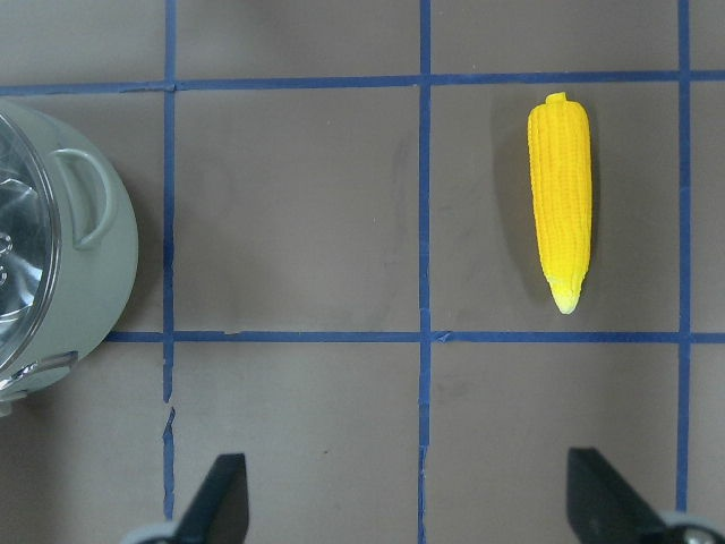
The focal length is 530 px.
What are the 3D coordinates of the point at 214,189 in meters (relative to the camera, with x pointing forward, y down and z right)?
(0.496, -0.079, -0.141)

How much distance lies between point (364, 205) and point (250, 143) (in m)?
0.12

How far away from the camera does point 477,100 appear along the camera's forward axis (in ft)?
1.58

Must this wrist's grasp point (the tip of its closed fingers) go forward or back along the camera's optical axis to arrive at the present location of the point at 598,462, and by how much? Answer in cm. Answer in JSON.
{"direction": "back", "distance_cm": 2.7}

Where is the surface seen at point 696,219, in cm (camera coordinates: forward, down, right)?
(47.5, -5.0, 30.1)

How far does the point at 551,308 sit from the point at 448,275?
0.10 m

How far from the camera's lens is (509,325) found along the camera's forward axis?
1.592 ft

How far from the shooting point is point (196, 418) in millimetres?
502

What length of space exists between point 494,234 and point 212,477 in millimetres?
397

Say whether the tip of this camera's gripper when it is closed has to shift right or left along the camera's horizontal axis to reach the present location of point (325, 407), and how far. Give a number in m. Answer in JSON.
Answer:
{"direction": "left", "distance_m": 0.048}

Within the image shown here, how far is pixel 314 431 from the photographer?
0.50 m

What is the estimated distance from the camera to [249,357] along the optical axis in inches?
19.61

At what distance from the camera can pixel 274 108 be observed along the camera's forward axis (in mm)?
492

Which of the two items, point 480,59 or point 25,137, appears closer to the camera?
point 25,137

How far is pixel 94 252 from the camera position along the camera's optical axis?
397 mm

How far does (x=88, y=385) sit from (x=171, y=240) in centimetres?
16.2

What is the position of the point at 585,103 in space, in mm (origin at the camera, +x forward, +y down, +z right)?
(478, -155, 201)

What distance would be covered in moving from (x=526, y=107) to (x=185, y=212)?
1.088 ft

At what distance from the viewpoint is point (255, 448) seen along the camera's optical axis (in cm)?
49.9

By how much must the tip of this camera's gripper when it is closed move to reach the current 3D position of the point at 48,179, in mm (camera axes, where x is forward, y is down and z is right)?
(205, -124, -232)

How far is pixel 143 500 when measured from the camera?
1.660 feet

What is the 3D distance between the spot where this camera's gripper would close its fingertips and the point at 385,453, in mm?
351

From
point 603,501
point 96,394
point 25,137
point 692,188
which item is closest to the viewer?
point 603,501

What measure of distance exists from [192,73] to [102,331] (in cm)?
25.1

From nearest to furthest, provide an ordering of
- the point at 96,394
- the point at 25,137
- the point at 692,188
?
the point at 25,137
the point at 692,188
the point at 96,394

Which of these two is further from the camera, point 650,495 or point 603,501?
point 650,495

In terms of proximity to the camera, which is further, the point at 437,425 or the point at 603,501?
the point at 437,425
